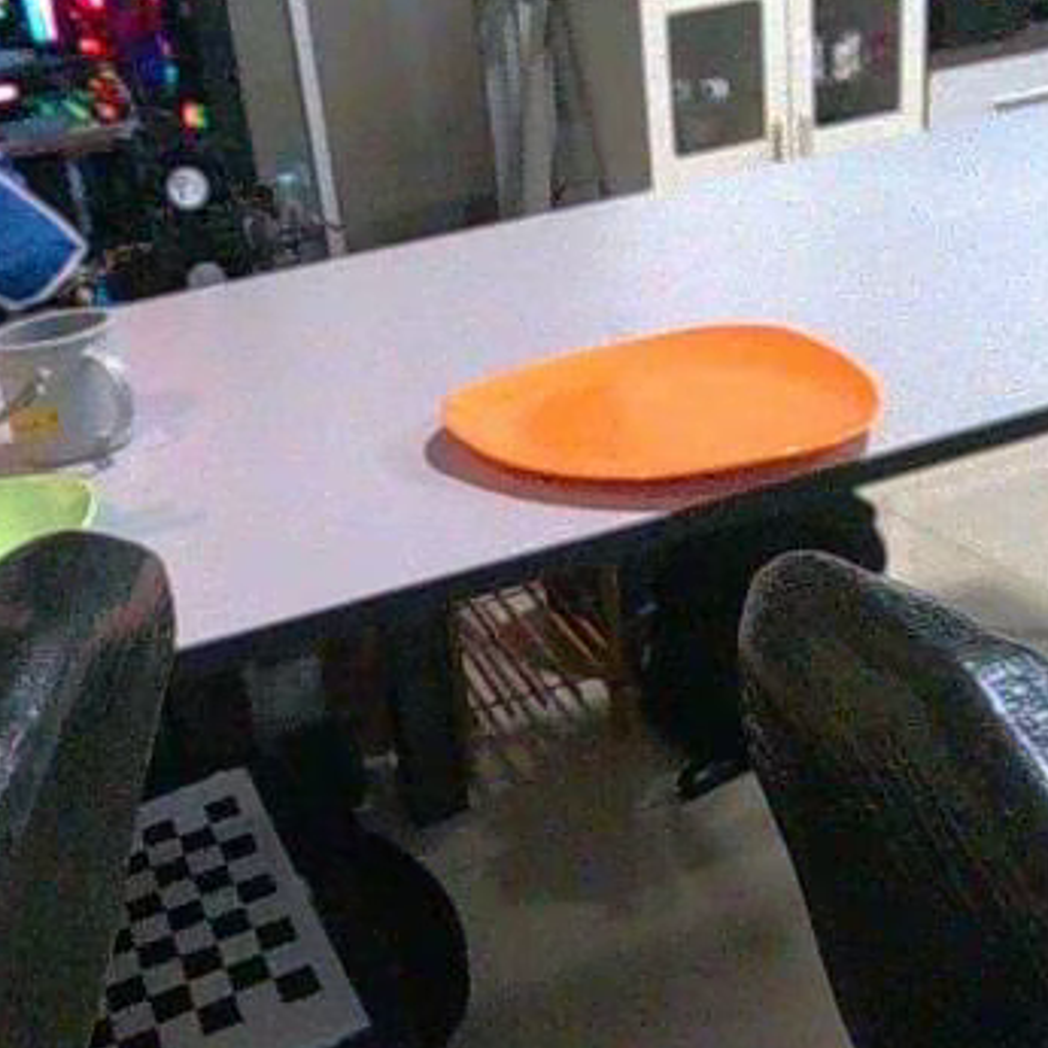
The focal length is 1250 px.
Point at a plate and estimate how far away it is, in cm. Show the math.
Pixel: (718, 399)
Edges: (452, 437), (870, 377)
Span in pixels = sqrt((870 - 452)^2 + (437 - 377)^2) = 422 px
Actual span ≈ 21.0 cm
Distance from the camera = focal length * actual span / span in pixels = 1250 * 21.0 / 422 = 62.2 cm
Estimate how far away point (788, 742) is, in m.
0.095
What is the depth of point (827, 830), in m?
0.089
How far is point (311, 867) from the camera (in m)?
1.056
